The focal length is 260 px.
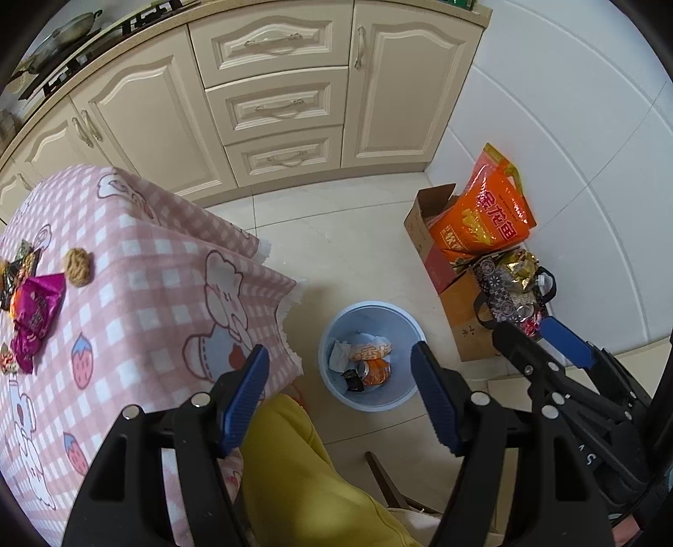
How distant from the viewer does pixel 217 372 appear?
144mm

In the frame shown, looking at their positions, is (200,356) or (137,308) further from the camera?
(200,356)

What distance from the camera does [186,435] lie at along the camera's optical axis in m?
0.055

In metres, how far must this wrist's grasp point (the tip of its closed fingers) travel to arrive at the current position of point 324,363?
0.429

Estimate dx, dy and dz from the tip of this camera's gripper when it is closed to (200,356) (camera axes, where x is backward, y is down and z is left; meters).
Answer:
(-0.007, 0.011, 0.084)

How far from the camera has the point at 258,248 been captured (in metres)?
0.437

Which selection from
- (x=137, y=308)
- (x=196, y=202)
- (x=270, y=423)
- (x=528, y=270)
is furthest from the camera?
(x=196, y=202)

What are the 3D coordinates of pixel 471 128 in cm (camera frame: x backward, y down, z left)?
(-68.7, -52.2, -45.2)

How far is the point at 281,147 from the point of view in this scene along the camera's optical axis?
780 millimetres

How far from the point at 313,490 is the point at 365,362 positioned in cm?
50.9

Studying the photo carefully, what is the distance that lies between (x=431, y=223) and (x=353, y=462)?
84.3 centimetres

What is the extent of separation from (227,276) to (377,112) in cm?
78.4

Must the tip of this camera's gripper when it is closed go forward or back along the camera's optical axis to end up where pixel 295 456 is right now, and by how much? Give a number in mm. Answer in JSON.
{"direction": "forward", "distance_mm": 129}

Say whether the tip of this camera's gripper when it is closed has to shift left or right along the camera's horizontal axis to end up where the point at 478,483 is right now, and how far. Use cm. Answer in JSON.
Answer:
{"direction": "right", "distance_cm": 3.3}

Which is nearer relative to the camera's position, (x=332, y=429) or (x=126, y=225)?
(x=126, y=225)

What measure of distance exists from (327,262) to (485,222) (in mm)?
537

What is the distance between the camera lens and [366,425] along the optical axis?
0.708 metres

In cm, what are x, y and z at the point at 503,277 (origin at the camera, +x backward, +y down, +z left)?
(-56.5, -1.2, -41.8)

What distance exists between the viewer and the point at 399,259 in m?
0.918

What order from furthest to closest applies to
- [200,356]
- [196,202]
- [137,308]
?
[196,202] → [200,356] → [137,308]

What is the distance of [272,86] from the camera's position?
547mm

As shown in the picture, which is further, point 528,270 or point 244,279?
point 528,270

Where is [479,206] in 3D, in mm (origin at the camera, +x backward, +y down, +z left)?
(-680, -228, -427)

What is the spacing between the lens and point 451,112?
29.06 inches

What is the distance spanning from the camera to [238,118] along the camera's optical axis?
2.024 ft

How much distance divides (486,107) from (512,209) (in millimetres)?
341

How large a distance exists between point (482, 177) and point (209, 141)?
0.850 meters
